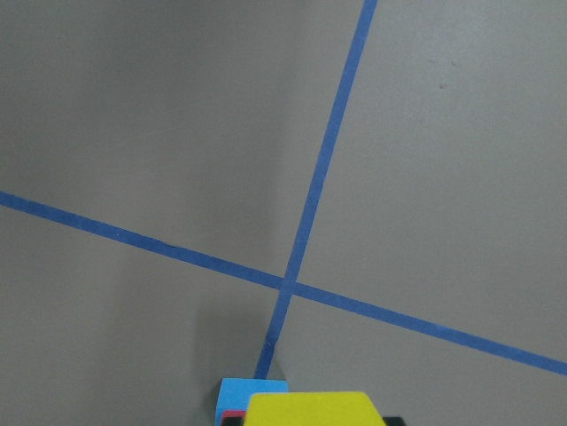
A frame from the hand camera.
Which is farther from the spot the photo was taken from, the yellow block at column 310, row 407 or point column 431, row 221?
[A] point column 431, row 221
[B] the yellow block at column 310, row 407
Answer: A
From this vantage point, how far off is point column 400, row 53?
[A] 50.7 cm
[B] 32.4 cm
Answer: B
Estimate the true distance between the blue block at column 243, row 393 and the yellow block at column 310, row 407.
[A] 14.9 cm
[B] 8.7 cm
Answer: A
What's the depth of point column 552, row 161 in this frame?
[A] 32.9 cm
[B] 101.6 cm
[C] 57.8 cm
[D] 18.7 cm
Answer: A
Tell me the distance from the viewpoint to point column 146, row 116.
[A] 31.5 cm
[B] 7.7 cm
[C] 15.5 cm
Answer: A
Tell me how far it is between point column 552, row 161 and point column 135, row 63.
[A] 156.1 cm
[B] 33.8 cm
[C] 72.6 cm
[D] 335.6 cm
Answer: B
